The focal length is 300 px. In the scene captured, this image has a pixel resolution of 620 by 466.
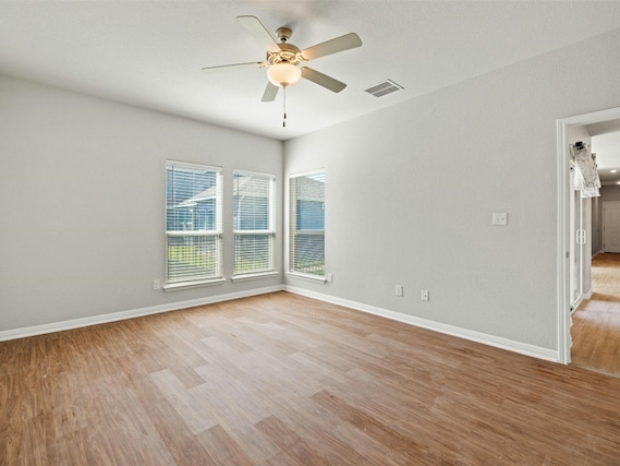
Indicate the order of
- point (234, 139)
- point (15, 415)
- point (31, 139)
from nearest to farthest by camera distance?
1. point (15, 415)
2. point (31, 139)
3. point (234, 139)

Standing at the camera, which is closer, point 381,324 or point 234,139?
point 381,324

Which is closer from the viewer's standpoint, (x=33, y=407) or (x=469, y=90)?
(x=33, y=407)

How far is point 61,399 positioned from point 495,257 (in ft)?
13.1

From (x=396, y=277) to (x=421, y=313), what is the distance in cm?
54

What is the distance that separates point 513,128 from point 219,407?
361cm

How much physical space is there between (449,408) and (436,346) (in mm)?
1136

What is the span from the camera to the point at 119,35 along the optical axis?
8.16ft

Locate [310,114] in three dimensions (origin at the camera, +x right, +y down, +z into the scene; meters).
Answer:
(-0.01, -1.70, 4.36)

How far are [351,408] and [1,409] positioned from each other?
237 centimetres

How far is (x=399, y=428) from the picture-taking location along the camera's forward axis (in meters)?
1.90

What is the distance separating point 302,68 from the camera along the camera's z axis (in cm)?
252

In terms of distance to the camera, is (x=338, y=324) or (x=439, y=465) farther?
(x=338, y=324)

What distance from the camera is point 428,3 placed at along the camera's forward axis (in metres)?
2.22

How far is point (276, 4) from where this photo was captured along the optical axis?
2.19m

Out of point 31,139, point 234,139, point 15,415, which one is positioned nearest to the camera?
point 15,415

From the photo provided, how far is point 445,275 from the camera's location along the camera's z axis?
3.63 metres

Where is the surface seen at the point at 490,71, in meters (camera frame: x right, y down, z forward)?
(1.85, -1.66, 3.21)

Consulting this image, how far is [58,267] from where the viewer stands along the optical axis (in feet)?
11.3

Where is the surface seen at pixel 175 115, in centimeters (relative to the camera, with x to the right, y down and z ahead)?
(-196, -171, 433)

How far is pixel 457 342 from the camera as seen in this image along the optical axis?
10.9ft

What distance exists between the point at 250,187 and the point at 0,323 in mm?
3626

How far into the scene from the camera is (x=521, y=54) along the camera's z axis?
2.90 m
